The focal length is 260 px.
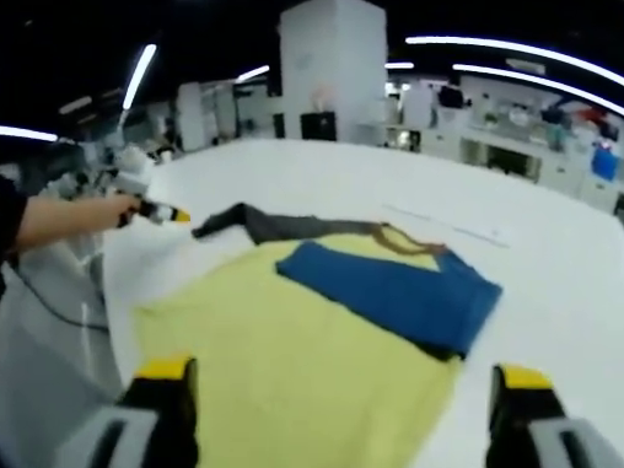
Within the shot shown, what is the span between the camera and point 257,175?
84.7 cm

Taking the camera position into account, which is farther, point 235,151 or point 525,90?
point 525,90

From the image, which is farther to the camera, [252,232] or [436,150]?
[436,150]

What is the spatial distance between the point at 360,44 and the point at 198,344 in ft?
11.009

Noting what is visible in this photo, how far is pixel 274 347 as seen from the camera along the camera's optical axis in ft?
0.820

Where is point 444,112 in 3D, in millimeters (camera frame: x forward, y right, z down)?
(1997, 1200, -1157)

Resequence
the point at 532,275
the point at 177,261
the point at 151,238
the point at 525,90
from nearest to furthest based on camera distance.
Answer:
the point at 532,275, the point at 177,261, the point at 151,238, the point at 525,90

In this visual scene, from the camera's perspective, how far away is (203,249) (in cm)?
44.7

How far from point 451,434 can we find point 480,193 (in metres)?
0.586

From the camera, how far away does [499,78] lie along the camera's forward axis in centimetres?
359.3

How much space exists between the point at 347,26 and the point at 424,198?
2881mm

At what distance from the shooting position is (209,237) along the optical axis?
48.6 centimetres

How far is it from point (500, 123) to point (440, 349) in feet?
12.458

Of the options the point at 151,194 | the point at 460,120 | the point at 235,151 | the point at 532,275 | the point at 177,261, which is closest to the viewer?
the point at 532,275

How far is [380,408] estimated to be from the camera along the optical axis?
0.575 feet

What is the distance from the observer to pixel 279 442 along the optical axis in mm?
158

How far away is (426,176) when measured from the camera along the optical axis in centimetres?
68.5

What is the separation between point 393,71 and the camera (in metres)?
4.549

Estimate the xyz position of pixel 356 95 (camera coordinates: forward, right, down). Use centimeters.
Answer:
(273.3, 49.7, -165.9)

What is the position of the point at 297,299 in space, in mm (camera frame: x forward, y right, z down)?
(312, -18, 80)

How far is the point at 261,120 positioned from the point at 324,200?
5.005 metres

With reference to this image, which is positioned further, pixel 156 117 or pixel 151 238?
pixel 156 117

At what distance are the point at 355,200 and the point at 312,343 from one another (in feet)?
1.237
